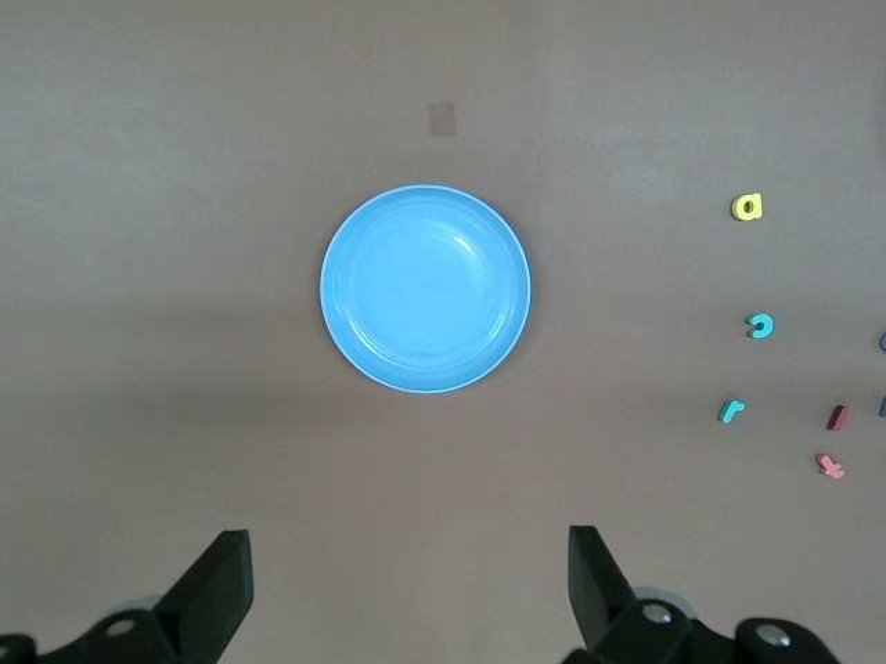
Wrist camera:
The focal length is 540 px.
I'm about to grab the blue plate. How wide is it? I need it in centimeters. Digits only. 19.8
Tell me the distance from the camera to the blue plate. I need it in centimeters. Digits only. 52.3
